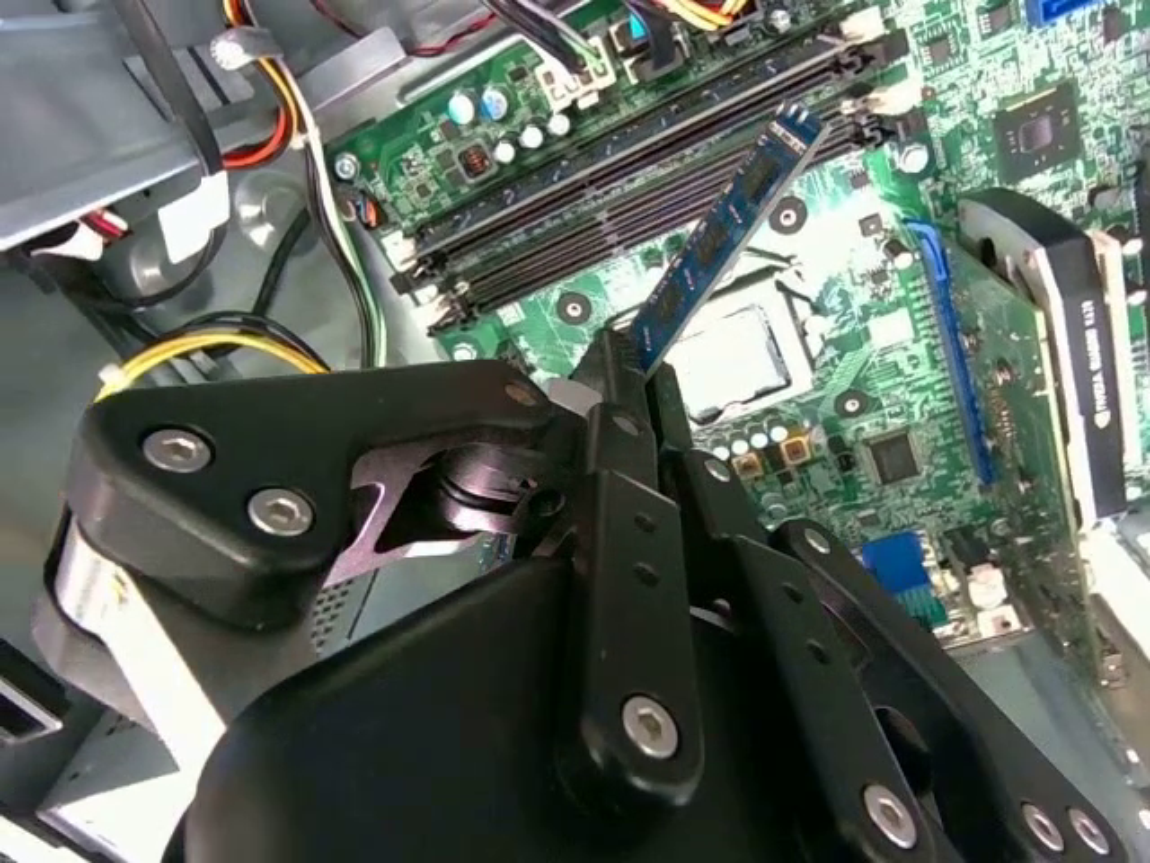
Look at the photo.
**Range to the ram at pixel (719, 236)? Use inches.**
Close to 5.9 in.

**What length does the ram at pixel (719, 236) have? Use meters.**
My estimate is 0.059 m.

